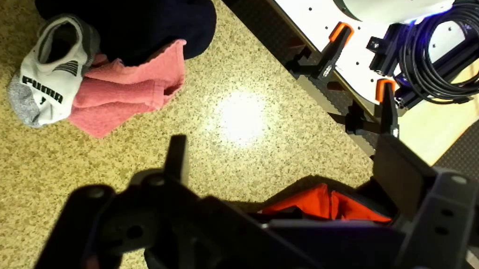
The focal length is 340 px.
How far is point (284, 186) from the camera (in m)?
0.57
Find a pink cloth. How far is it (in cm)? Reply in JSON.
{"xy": [123, 92], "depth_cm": 45.4}
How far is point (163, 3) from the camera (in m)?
0.41
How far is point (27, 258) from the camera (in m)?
0.51
